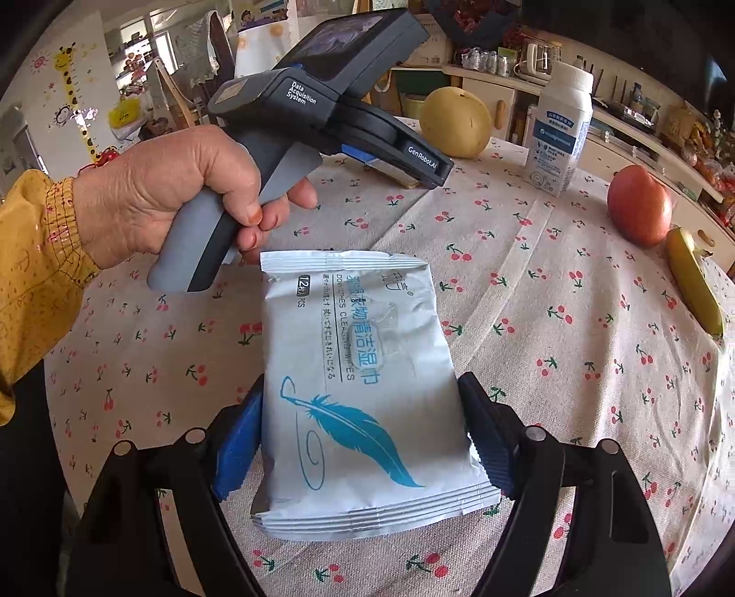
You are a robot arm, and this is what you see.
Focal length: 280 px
Range to the white wipes packet at (363, 381)? No need to be exact.
11cm
What is the distance between the camera and the point at (252, 307)? No need to be exact.
17cm
What's the distance to the point at (176, 435) from the camera position? No need to be exact.
12cm
Q: distance between the point at (370, 266) and the white wipes packet at (363, 381)? No need to be exact.
7cm
Could you estimate how far the point at (409, 84) is from the camera? No need to be exact.
112cm
